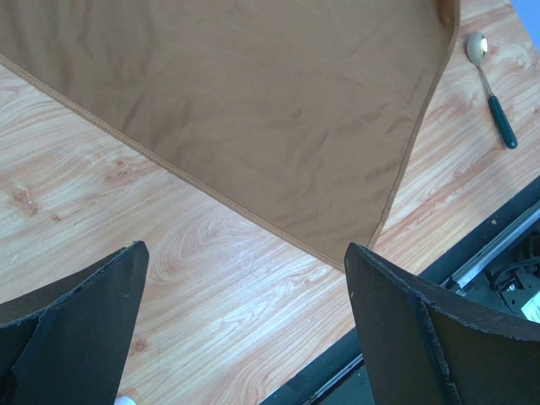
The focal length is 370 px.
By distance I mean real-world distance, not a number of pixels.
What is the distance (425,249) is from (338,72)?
25.2 cm

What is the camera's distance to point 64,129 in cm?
34.1

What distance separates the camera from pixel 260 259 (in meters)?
0.392

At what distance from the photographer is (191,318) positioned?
0.355 meters

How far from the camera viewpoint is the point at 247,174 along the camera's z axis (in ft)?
1.322

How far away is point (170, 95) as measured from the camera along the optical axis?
386 mm

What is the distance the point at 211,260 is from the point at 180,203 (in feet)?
0.218

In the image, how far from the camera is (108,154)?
13.85 inches

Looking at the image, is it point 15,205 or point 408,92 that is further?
point 408,92

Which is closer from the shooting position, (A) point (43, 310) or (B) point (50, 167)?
(A) point (43, 310)

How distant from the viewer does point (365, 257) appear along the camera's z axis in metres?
0.128

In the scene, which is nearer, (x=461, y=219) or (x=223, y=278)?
(x=223, y=278)

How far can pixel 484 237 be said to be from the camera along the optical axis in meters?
0.524

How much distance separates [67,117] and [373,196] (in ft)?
1.160

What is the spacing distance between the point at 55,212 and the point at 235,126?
20.3cm

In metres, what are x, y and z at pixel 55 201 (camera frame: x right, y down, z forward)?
(-0.200, -0.001, 0.327)

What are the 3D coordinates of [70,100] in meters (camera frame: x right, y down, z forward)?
(-0.197, -0.100, 0.347)

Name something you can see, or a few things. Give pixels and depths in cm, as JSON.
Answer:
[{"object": "green-handled spoon", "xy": [491, 88], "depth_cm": 57.8}]
